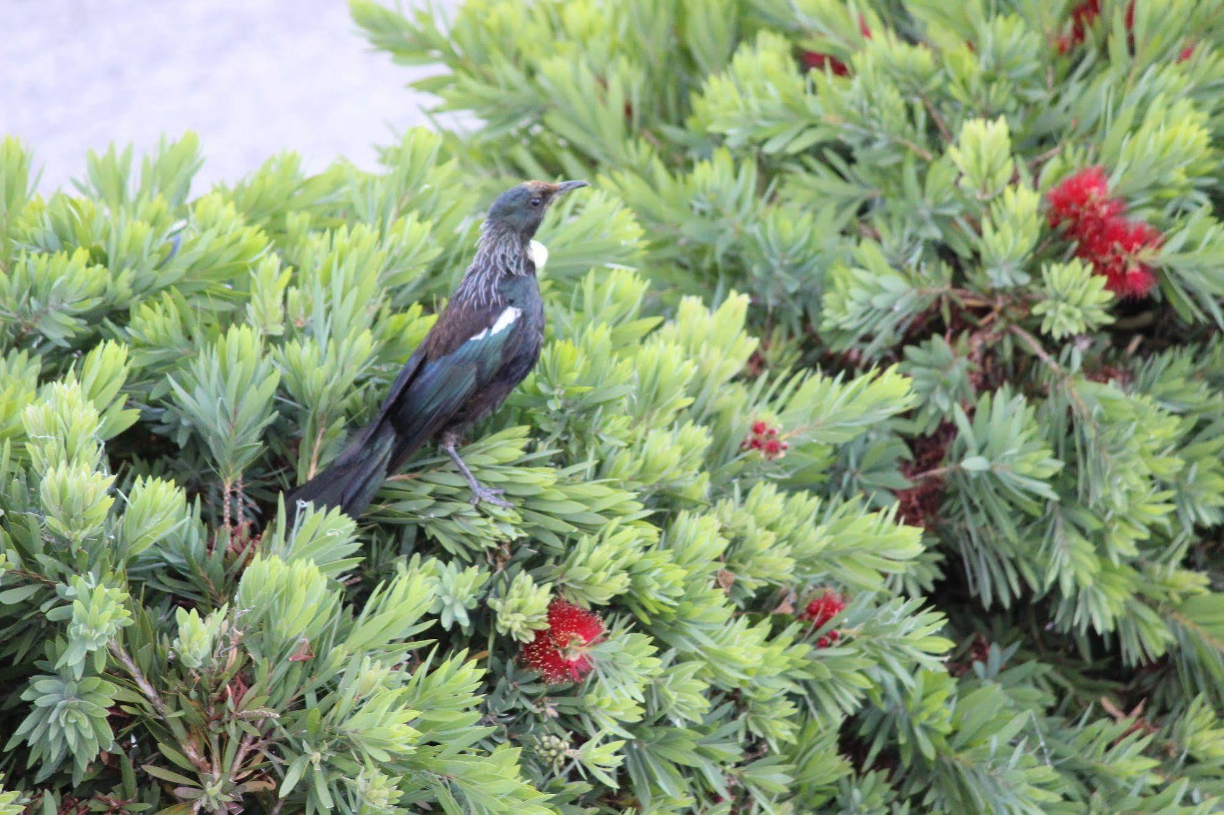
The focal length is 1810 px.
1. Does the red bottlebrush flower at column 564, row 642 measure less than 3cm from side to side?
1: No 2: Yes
1
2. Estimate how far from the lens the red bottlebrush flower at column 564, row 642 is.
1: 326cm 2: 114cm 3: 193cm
2
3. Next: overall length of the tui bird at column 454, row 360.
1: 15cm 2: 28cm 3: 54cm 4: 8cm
2
